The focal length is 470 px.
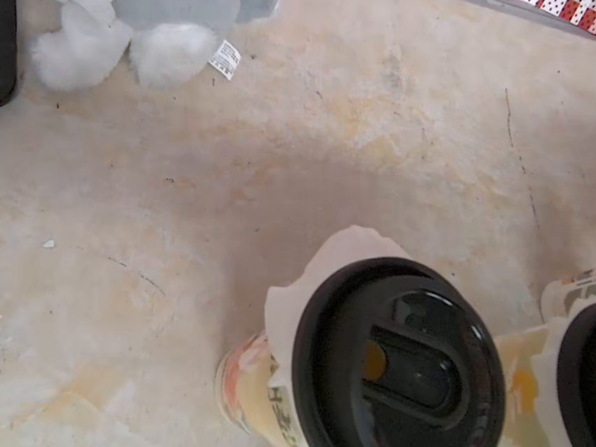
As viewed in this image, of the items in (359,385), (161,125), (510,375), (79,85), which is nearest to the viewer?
(359,385)

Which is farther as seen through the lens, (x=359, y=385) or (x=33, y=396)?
(x=33, y=396)

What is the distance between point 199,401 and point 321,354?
7.05 inches

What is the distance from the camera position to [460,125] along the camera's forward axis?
1.662 feet

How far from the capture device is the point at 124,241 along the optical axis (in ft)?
1.076

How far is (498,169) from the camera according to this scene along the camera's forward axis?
509mm

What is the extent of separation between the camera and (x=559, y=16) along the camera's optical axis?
660 millimetres

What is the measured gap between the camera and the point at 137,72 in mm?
359

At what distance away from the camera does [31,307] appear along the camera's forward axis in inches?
11.35

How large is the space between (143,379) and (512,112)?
451mm

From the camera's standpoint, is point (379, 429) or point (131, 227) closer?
point (379, 429)

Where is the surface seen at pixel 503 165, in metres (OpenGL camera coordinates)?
(0.197, 0.053, -0.514)

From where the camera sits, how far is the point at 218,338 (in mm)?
337

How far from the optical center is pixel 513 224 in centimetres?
49.5

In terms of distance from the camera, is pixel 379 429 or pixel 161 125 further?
pixel 161 125

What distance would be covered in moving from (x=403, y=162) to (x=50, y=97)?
31.0 cm

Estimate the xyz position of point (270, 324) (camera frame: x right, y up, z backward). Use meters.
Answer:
(-0.013, -0.040, -0.197)

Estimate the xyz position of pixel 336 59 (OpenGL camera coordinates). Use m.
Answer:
(0.032, 0.145, -0.466)

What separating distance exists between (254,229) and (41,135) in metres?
0.174

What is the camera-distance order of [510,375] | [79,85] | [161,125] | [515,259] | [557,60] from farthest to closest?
[557,60] → [515,259] → [161,125] → [79,85] → [510,375]

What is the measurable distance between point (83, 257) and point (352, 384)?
22.7cm

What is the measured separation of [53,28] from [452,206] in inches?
14.76

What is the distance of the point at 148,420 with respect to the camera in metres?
0.301
